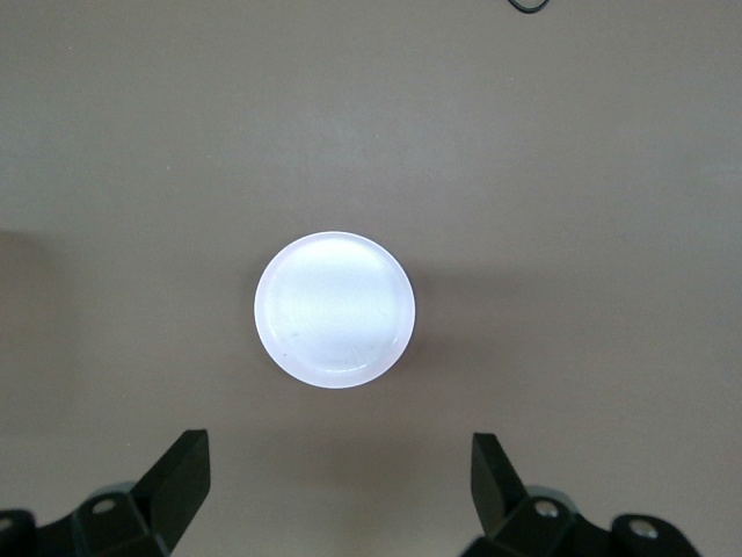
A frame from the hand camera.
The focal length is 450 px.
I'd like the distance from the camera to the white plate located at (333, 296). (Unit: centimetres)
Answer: 52.8 centimetres
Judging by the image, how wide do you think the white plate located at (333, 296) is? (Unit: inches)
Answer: 7.3 inches
